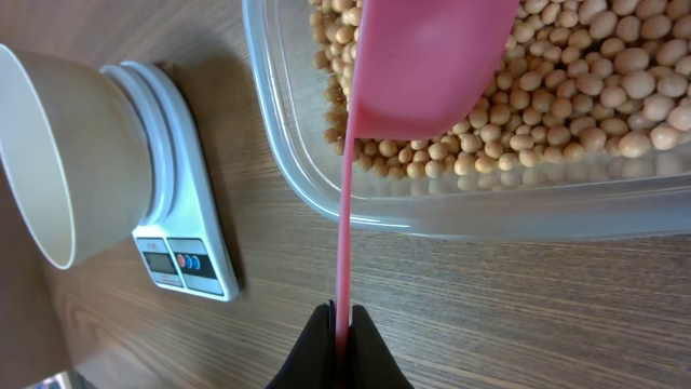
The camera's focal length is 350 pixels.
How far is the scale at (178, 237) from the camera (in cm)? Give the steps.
True span: about 21.2 cm
Opposite edges: (131, 62), (195, 294)
Span in pixels = sqrt((195 - 131)^2 + (294 - 62)^2) = 241 px
Depth = focal length * true span / span in pixels = 350 * 21.2 / 241 = 30.8 cm
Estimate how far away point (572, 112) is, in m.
0.108
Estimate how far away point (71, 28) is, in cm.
41.3
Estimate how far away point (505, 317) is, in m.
0.167
